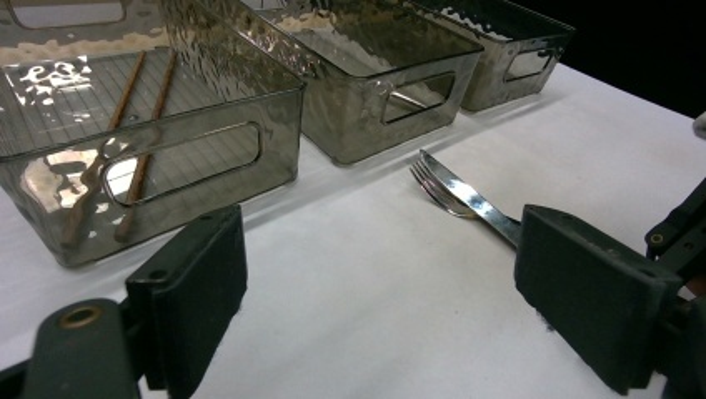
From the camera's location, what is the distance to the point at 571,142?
0.376 meters

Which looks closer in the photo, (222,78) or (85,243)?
(85,243)

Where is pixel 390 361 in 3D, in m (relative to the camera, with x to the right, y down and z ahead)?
(0.019, 0.081, 0.181)

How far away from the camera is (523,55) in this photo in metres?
0.366

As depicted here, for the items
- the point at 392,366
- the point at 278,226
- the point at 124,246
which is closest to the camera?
the point at 392,366

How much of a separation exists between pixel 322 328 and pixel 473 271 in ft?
0.344

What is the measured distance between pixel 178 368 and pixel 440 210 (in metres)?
0.226

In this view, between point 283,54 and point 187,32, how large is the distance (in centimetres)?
11.8

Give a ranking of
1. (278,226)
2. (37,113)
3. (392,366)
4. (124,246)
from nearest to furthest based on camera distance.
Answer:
(392,366), (124,246), (278,226), (37,113)

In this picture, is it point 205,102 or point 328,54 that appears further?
point 328,54

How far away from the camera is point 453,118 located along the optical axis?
0.354 meters

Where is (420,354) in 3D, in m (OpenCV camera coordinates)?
(0.035, 0.080, 0.186)

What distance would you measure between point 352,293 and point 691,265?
0.561ft

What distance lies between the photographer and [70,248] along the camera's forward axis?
18.1cm

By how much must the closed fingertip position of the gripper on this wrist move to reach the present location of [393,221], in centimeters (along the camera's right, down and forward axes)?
(1.9, 0.8, 13.9)

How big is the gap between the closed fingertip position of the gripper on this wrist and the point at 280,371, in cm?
10.3

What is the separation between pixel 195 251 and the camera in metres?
0.071

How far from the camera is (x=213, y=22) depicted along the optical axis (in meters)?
0.282

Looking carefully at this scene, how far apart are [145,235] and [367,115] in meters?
0.163

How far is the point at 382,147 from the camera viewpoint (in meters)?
0.302

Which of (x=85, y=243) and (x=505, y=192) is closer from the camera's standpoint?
(x=85, y=243)

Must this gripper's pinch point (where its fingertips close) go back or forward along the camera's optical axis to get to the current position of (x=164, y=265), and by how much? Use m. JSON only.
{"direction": "back", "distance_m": 0.048}

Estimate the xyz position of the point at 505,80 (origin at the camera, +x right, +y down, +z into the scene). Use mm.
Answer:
(159, -125, 376)

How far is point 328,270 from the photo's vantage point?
21.6 cm

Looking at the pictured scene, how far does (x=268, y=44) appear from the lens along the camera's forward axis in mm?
292

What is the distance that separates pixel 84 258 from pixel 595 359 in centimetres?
22.4

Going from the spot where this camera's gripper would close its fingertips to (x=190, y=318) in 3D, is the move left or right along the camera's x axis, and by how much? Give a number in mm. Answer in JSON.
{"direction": "left", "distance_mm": 39}
